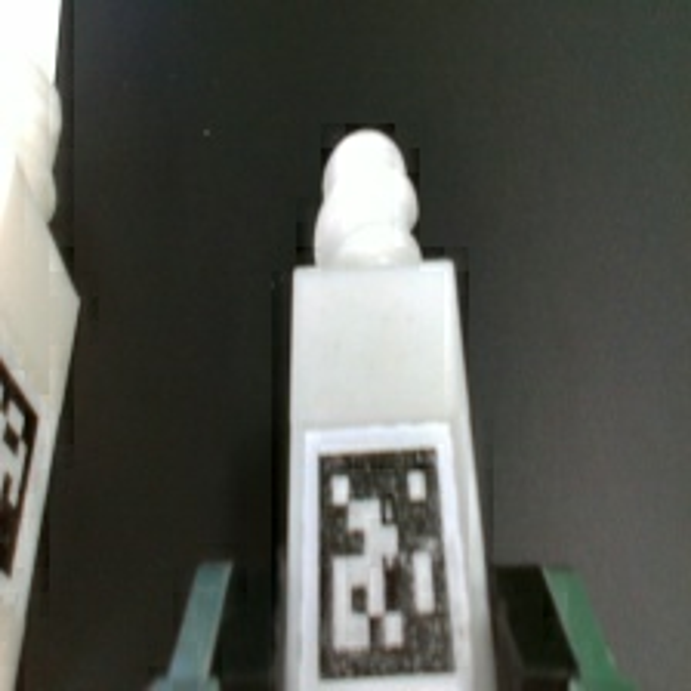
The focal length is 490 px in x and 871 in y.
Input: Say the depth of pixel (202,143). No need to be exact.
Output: 14 cm.
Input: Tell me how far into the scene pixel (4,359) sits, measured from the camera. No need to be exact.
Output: 10 cm.
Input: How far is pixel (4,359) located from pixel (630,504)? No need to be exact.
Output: 13 cm.
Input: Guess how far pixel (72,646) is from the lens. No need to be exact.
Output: 10 cm.
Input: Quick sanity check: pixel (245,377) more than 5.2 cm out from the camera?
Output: Yes.
